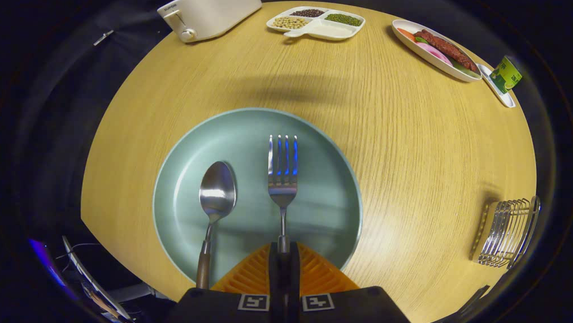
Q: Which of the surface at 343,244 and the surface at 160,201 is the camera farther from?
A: The surface at 160,201
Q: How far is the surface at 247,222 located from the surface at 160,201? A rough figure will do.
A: Roughly 100 millimeters
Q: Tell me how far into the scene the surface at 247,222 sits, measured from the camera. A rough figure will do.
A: Roughly 165 millimeters
